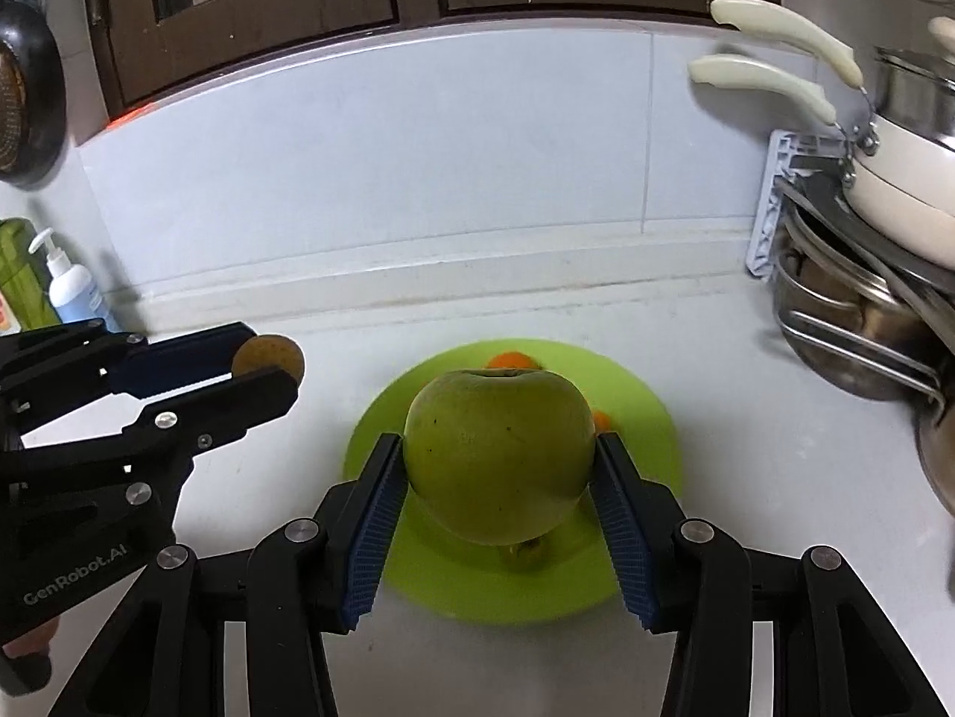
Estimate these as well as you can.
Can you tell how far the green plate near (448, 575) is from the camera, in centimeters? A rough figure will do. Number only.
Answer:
23
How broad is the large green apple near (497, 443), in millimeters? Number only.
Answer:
47
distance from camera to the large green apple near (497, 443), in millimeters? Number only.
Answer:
101
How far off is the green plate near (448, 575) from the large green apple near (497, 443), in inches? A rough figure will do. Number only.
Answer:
7
